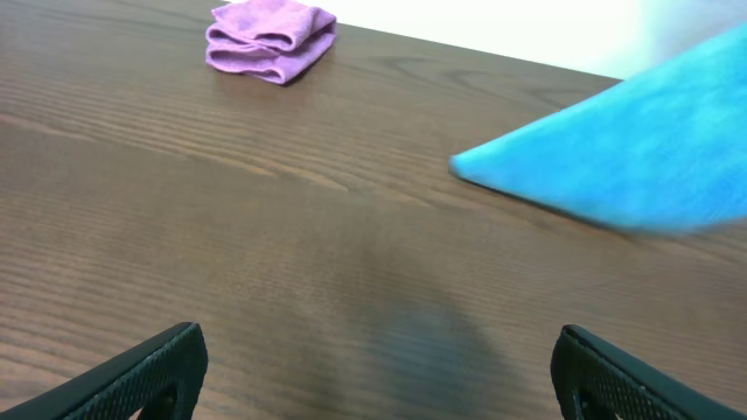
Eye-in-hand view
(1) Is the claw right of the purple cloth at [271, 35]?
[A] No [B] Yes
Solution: [B] Yes
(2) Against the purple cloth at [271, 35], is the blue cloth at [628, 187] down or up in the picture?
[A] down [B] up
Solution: [A] down
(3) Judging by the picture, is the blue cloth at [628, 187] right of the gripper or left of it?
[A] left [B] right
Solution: [B] right
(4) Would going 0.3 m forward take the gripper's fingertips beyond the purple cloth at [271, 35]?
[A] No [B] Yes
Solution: [A] No
